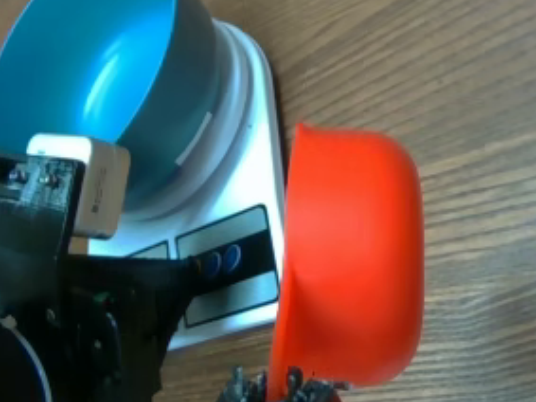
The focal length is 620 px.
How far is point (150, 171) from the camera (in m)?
0.341
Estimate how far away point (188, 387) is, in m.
0.361
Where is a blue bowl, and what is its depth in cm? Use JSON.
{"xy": [103, 71], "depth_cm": 43.0}
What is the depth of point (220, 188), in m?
0.366
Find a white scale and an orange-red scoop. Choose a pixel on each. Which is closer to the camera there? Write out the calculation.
White scale: pixel (220, 201), depth ≈ 36.4 cm
Orange-red scoop: pixel (351, 304), depth ≈ 12.2 cm
Depths: 12.2 < 36.4
Closer to the camera: orange-red scoop
